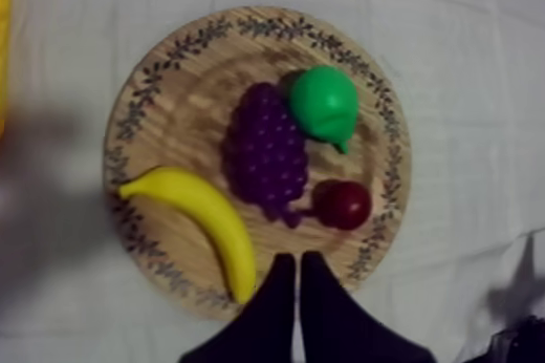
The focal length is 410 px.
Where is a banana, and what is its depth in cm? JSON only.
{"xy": [168, 184], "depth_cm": 34.7}
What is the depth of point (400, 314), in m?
0.466
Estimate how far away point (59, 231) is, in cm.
34.1
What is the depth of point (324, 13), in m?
0.439
